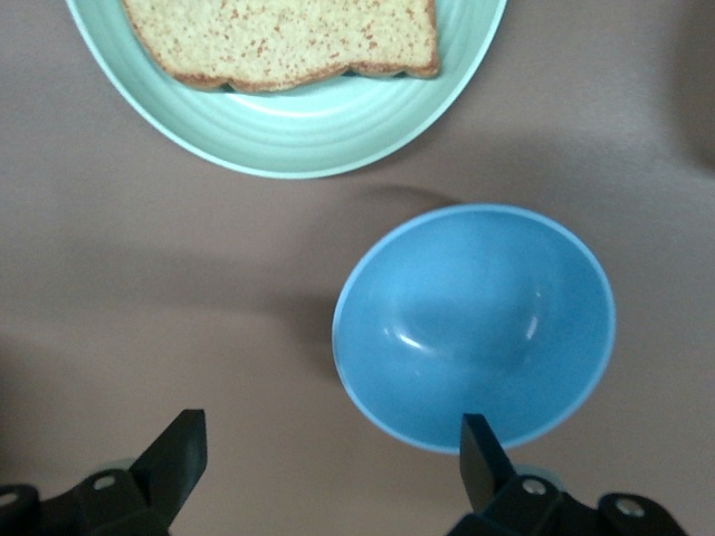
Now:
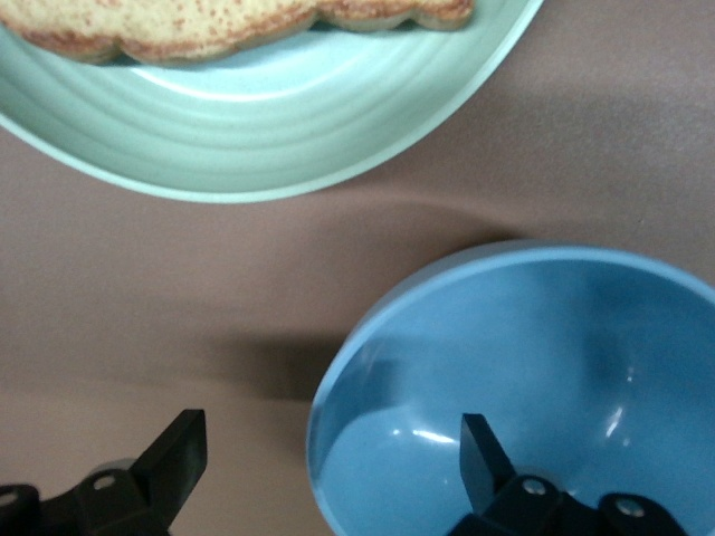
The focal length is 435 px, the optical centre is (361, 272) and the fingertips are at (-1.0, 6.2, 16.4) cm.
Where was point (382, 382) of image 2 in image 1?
[375, 302]
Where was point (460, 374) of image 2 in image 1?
[427, 294]
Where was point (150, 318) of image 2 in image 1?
[219, 265]
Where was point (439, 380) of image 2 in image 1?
[411, 297]
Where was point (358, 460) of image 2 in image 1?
[364, 358]
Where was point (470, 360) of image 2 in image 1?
[433, 284]
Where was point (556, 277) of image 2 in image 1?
[479, 222]
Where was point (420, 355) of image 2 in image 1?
[399, 279]
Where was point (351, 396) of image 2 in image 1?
[356, 310]
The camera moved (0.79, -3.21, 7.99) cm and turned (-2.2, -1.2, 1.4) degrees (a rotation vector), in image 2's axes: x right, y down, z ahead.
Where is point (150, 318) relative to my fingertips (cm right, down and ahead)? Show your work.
Match in image 1: (219, 265)
Lens distortion: small
With the camera's turn undone = (219, 265) rotated by (2.2, 1.2, -1.4) degrees = (229, 252)
Parallax in x = 229 - 150 = 79 px
Pixels from centre = 229 - 361 = -132 px
Depth = (focal length × move right - pixels from centre × move ahead) / parallax = (435 × 0.79 - (-132) × 7.99) / 79 = (343.65 - (-1054.68)) / 79 = 1398.33 / 79 = 17.7 cm
Right of the camera = (x - centre x) × depth / focal length = (150 - 361) × 17.7 / 435 = -8.6 cm
Down from the camera = (y - centre y) × depth / focal length = (318 - 272) × 17.7 / 435 = 1.9 cm
Offset = (right, down, depth) - fingertips = (-8.6, 1.9, 17.7) - (-1.0, 6.2, 16.4) = (-7.6, -4.3, 1.3) cm
Between the fingers? no
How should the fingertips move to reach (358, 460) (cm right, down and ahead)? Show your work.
Match in image 1: (364, 358)
Lens distortion: small
With the camera's turn undone = (364, 358) rotated by (2.2, 1.2, -1.4) degrees = (375, 341)
Parallax in y = 341 - 460 = -119 px
Pixels from centre = 341 - 272 = 69 px
Depth = (focal length × move down - pixels from centre × move ahead) / parallax = (435 × (-3.21) - 69 × 7.99) / (-119) = (-1396.35 - 551.31) / (-119) = -1947.66 / (-119) = 16.4 cm
Right of the camera = (x - centre x) × depth / focal length = (358 - 361) × 16.4 / 435 = -0.1 cm
Down from the camera = (y - centre y) × depth / focal length = (460 - 272) × 16.4 / 435 = 7.1 cm
Offset = (right, down, depth) - fingertips = (-0.1, 7.1, 16.4) - (-1.0, 6.2, 16.4) = (0.9, 0.9, 0.0) cm
Between the fingers? yes
